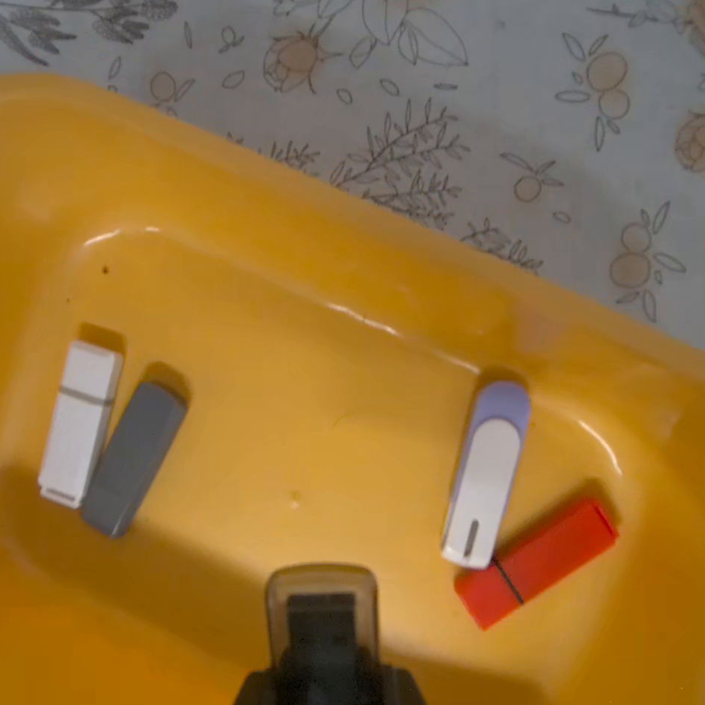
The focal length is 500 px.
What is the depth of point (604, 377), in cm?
14.4
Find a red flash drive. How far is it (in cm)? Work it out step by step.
Pixel: (495, 590)
Endpoints: (466, 607), (606, 514)
Size in the image = √((606 - 466)² + (607 - 514)²) = 168 px
Real size ≈ 5.5 cm
Distance = focal length · real size / size in the image = 500 · 5.5 / 168 = 16.4 cm
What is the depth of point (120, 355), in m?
0.181
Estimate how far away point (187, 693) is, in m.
0.173
